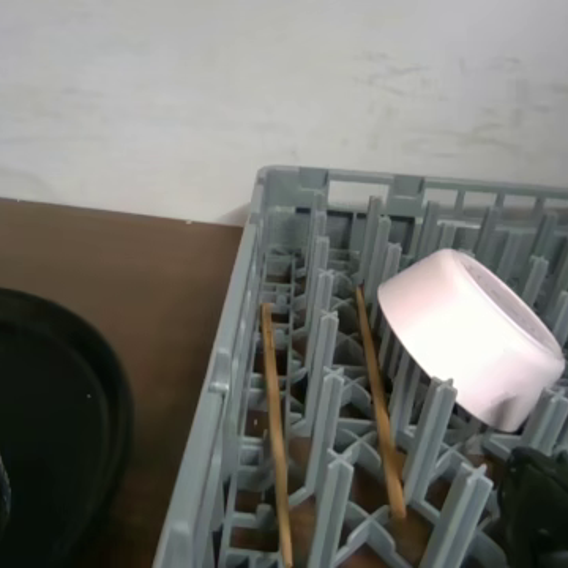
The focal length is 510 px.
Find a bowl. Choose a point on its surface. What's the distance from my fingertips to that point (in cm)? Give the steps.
Where the fingertips would meet: at (245, 470), depth ≈ 9.5 cm
Bowl: at (472, 330), depth ≈ 27.8 cm
Forward = object depth − fingertip depth = 27.8 − 9.5 = 18.3 cm
Right of the fingertips ≈ 12.3 cm
Down from the fingertips ≈ -0.9 cm
Straight-line distance = √(forward² + right² + down²) = √(18.3² + 12.3² + (-0.9)²) = 22.1 cm
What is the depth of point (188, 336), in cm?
44.4
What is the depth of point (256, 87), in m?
0.572
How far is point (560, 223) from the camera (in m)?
0.513
